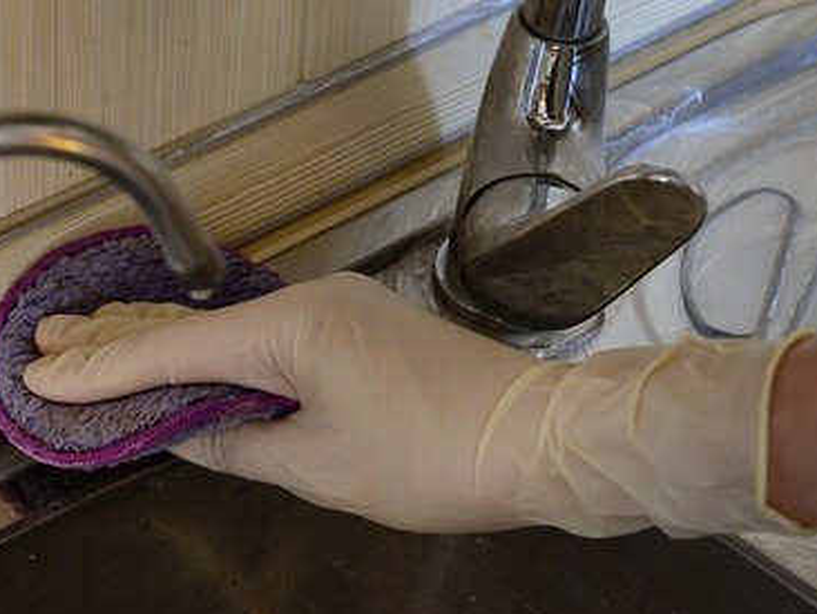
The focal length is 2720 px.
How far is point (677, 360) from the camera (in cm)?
77.2
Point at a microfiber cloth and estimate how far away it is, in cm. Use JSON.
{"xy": [121, 416], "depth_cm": 81.4}
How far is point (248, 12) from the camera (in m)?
0.852
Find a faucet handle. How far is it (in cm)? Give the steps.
Position in the image: (568, 244)
Edge pixels: (445, 284), (704, 199)
Span in pixels = sqrt((704 - 445)^2 + (284 - 199)^2) = 273 px
True span ≈ 8.5 cm
Distance = focal length * true span / span in pixels = 2720 * 8.5 / 273 = 84.7 cm
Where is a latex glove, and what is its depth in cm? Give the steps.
Position in the image: (447, 409)
Edge pixels: (39, 342), (762, 463)
Span in pixels = sqrt((762 - 39)^2 + (463 - 342)^2) = 733 px
True span ≈ 21.5 cm
Distance = focal length * true span / span in pixels = 2720 * 21.5 / 733 = 79.8 cm
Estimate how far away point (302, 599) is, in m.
0.924
